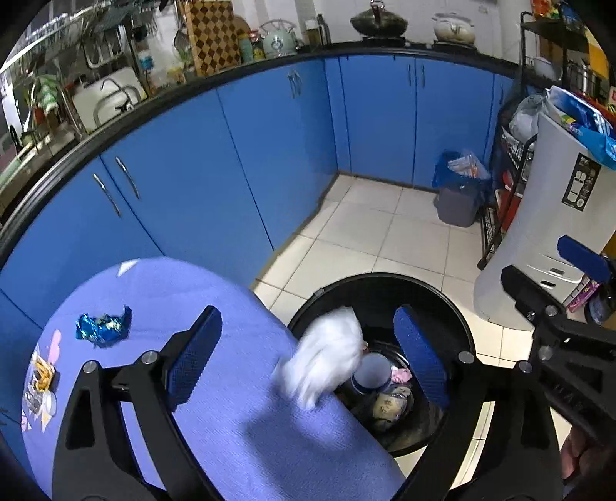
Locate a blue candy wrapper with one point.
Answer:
(103, 325)

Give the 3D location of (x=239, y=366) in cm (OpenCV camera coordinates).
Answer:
(-5.5, 9.7, 17.0)

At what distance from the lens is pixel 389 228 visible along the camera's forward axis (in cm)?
109.0

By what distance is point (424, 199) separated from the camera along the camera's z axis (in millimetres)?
1194

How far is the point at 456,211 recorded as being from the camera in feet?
3.175

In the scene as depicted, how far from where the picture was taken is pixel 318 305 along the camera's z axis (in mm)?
290

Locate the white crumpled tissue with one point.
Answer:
(327, 360)

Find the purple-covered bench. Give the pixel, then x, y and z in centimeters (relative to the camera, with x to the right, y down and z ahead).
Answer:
[231, 416], at (-5.8, 12.8, 14.1)

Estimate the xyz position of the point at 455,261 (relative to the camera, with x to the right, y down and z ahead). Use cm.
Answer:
(64.4, 6.2, 89.1)

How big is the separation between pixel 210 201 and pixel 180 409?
2.002ft

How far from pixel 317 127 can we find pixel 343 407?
3.812 ft

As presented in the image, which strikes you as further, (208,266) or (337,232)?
(337,232)

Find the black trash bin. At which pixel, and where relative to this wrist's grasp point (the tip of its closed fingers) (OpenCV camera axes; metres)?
(458,327), offset (0.177, 0.059, 0.095)

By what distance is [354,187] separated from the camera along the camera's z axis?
1360 millimetres

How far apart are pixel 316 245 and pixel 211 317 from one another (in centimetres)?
99.5

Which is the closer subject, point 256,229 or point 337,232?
point 256,229

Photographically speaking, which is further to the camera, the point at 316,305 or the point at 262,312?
the point at 316,305

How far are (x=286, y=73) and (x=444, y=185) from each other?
2.727 ft

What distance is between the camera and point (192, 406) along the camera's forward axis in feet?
0.482

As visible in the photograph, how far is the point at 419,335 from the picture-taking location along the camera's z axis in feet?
0.272

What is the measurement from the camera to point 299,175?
3.408 ft
